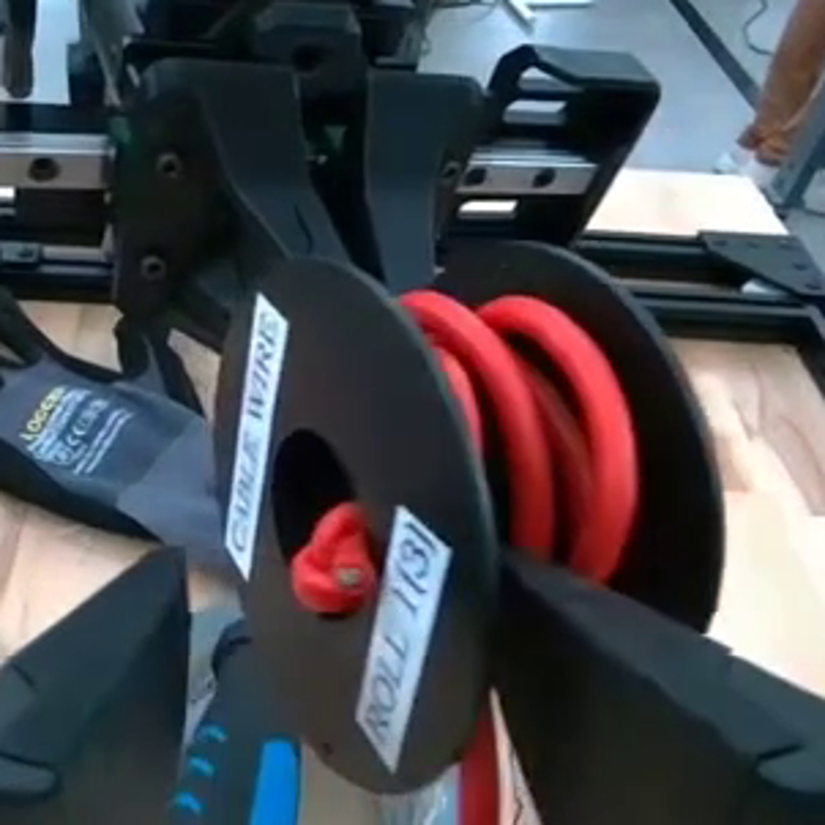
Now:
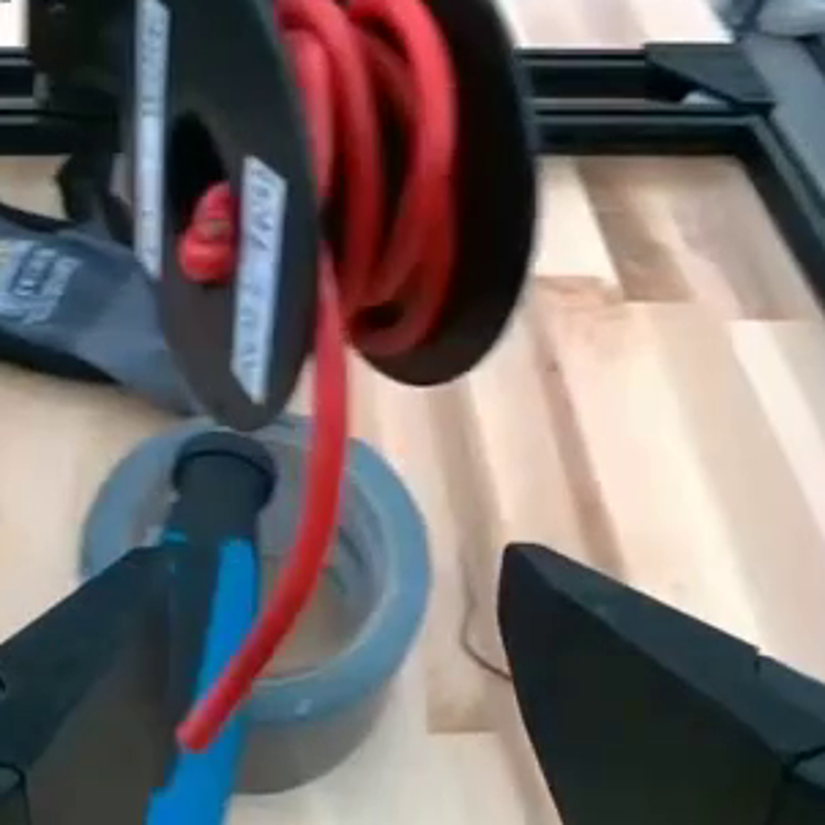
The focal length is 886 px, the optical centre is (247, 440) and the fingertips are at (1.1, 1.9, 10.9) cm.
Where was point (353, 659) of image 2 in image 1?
out of view
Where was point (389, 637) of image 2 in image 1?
out of view
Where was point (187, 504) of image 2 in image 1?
[227, 697]
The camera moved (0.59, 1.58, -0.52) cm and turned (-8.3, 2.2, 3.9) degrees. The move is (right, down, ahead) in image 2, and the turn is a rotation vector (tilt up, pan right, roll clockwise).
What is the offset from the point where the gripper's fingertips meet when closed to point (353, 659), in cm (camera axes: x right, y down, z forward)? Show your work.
Same point in image 1: out of view, so can't triangulate
Depth by eye: about 24.4 cm
Right of the camera = (x - centre x) * depth / focal length = (353 - 247) * 24.4 / 886 = 2.9 cm
Down from the camera = (y - centre y) * depth / focal length = (659 - 440) * 24.4 / 886 = 6.0 cm
Offset = (right, down, depth) - fingertips = (2.9, 6.0, 24.4) - (1.1, 1.9, 10.9) = (1.8, 4.1, 13.5) cm
Between the fingers? no
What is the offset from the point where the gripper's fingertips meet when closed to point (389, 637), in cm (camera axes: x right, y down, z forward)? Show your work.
Same point in image 1: out of view, so can't triangulate
Depth by eye: about 24.8 cm
Right of the camera = (x - centre x) * depth / focal length = (389 - 247) * 24.8 / 886 = 4.0 cm
Down from the camera = (y - centre y) * depth / focal length = (637 - 440) * 24.8 / 886 = 5.5 cm
Offset = (right, down, depth) - fingertips = (4.0, 5.5, 24.8) - (1.1, 1.9, 10.9) = (2.9, 3.6, 13.9) cm
Between the fingers? no
